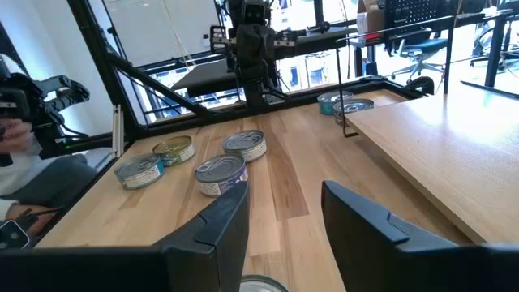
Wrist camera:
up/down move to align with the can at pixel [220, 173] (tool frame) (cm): 12.9 down
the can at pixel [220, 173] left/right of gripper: left
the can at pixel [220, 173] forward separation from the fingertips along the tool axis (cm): 27.9
